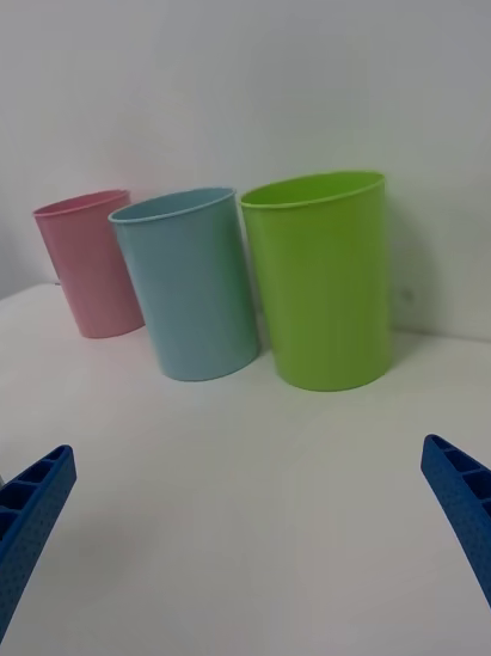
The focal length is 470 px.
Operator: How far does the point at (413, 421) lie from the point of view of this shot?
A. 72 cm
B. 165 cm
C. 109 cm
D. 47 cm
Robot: D.
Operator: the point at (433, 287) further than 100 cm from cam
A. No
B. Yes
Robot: A.
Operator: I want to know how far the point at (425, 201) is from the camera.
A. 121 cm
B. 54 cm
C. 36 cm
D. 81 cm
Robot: B.
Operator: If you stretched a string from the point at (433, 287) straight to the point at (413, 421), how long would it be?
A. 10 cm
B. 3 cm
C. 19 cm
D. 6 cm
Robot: C.
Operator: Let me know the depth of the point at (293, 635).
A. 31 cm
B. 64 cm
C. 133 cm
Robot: A.
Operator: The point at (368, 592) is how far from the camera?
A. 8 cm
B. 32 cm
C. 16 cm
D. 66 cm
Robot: B.
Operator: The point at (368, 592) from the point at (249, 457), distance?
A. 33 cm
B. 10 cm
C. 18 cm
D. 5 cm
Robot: C.
